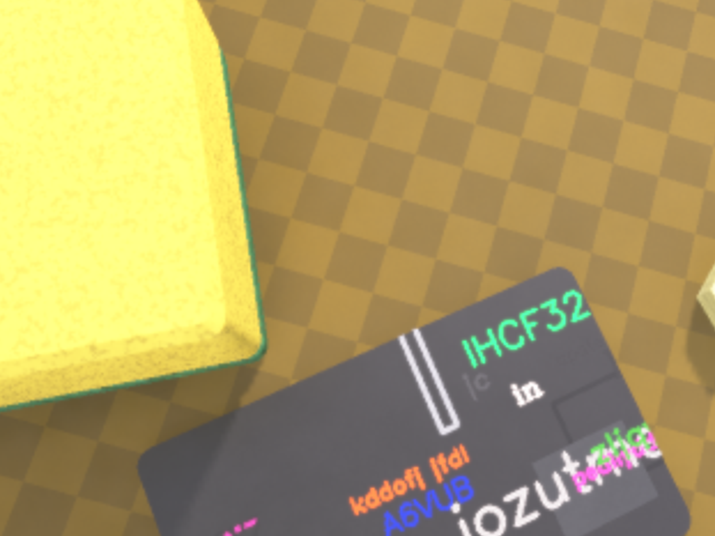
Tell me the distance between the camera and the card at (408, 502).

It's 5.9 inches away.

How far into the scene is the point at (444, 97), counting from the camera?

It's 6.5 inches away.

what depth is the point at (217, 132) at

5.7 inches from the camera.

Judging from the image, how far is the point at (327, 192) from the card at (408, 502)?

That's roughly 2.4 inches.

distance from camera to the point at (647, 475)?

5.8 inches from the camera.

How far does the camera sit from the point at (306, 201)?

About 6.4 inches from the camera.

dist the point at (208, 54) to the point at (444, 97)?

Roughly 1.8 inches in a straight line.

